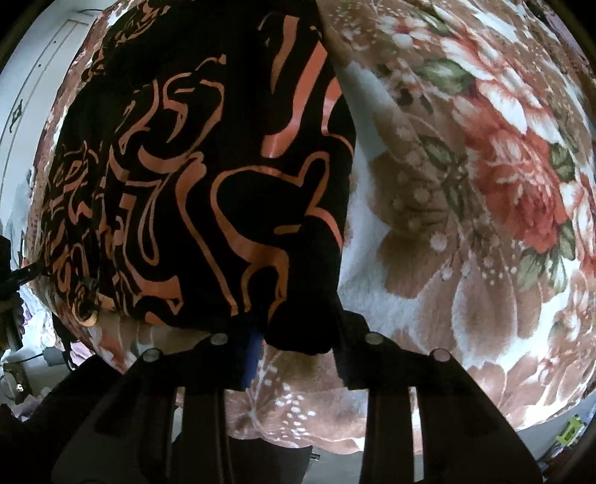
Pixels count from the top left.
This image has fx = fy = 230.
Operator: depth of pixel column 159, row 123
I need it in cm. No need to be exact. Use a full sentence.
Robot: The depth of pixel column 159, row 123 is 23 centimetres.
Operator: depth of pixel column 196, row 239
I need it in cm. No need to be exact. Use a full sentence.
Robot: The depth of pixel column 196, row 239 is 19 centimetres.
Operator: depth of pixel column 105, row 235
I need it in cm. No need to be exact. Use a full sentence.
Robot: The depth of pixel column 105, row 235 is 25 centimetres.
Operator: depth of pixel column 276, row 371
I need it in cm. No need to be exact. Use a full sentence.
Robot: The depth of pixel column 276, row 371 is 20 centimetres.
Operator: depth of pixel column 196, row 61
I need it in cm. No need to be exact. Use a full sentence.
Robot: The depth of pixel column 196, row 61 is 22 centimetres.
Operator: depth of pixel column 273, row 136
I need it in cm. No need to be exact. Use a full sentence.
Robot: The depth of pixel column 273, row 136 is 17 centimetres.
